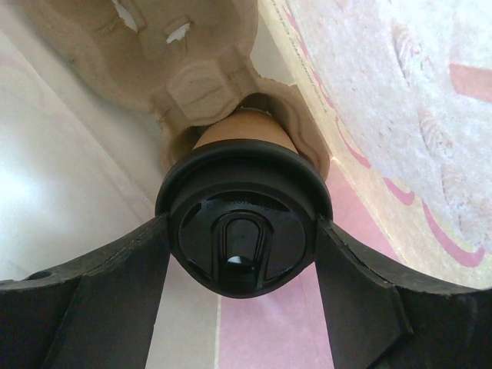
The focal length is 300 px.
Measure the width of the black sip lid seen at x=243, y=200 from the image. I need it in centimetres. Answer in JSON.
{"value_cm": 8.0}
